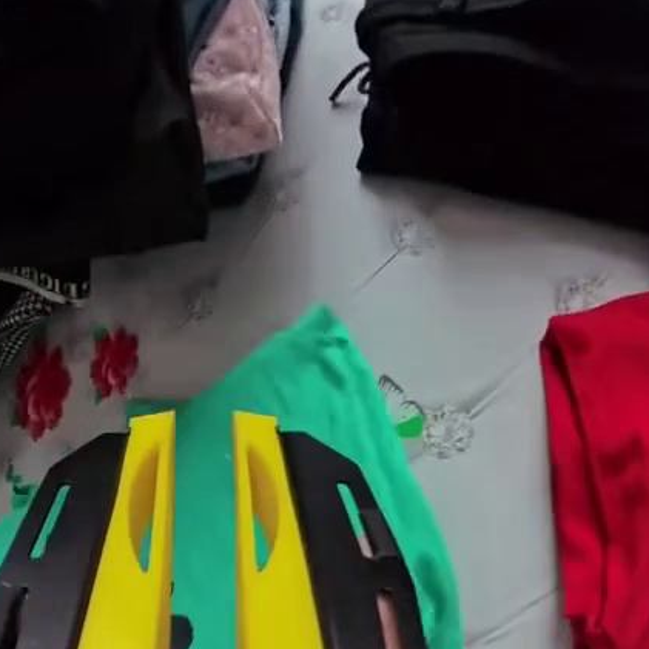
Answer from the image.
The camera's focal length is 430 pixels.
- What's the distance to pixel 285,631 from the camera position?
- Approximately 5.8 centimeters.
- What's the distance to pixel 535,221 from the camera position?
- Approximately 27.9 centimeters.
- What's the distance to pixel 25,478 from the camera position?
- Approximately 43.1 centimeters.
- What's the distance to pixel 494,517 from the camera position?
- Approximately 23.6 centimeters.
- What's the distance to pixel 145,383 from the camera position?
- Approximately 37.9 centimeters.
